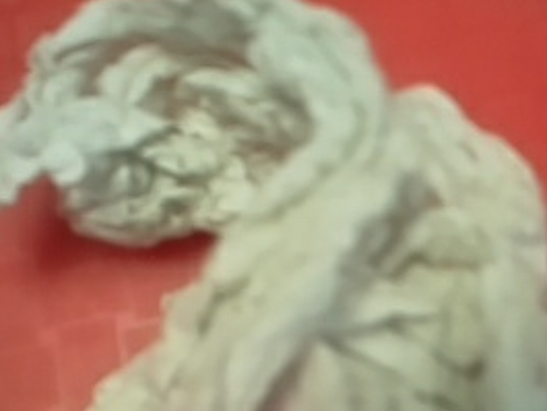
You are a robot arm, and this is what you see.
<question>Give the depth of point (545,27) relative to the camera. Measure in inches. No need to be exact.</question>
<answer>Around 3 inches.</answer>
<question>Give the depth of point (395,77) relative to the camera. Measure in inches. No need to be exact.</question>
<answer>Around 3 inches.</answer>
<question>Give the depth of point (422,87) relative to the camera. Measure in inches. No need to be exact.</question>
<answer>Around 3 inches.</answer>
